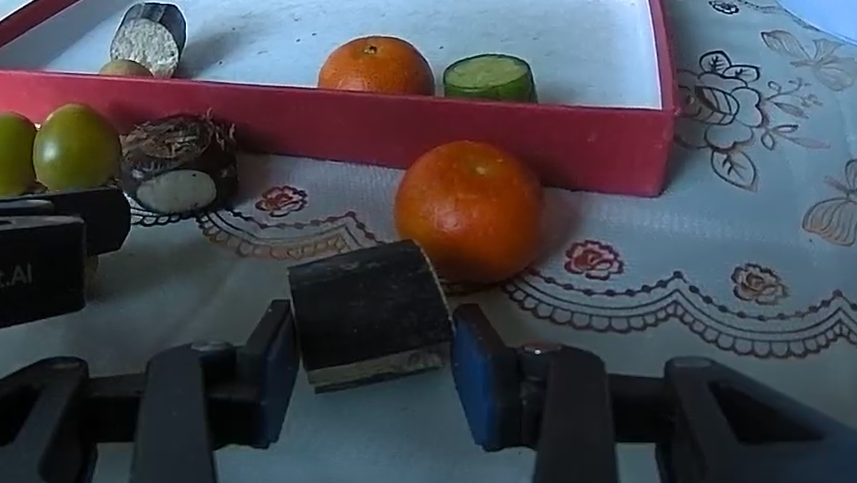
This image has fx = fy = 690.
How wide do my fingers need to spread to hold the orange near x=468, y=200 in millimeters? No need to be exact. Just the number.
41
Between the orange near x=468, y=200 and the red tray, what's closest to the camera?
orange
